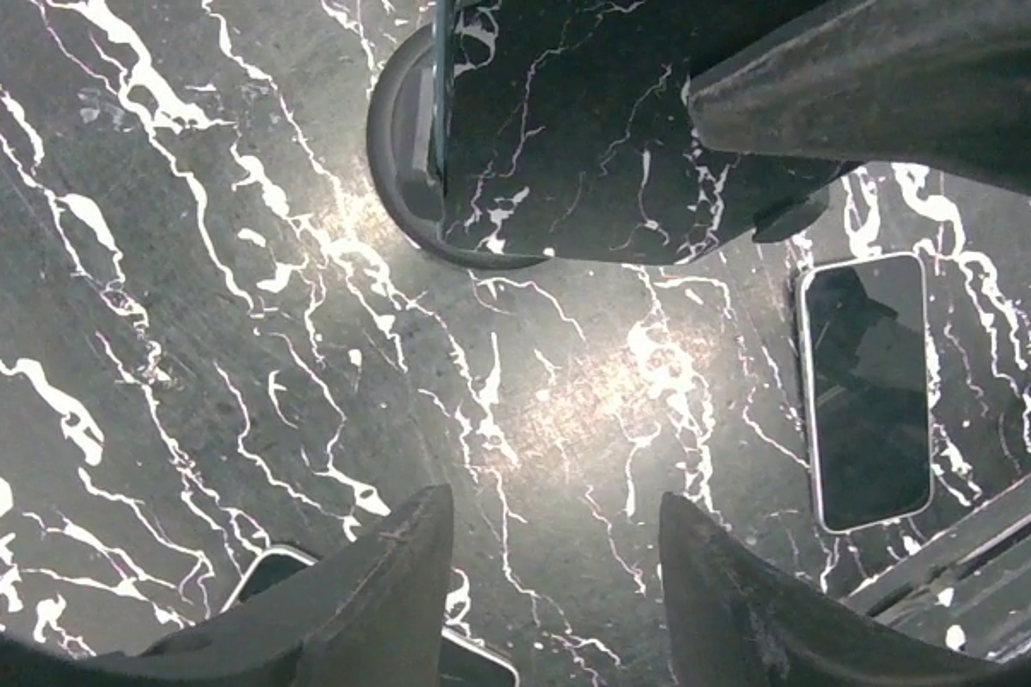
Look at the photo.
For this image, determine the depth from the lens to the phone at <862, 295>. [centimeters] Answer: approximately 39.1 centimeters
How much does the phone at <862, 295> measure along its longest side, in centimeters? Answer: approximately 14.6 centimeters
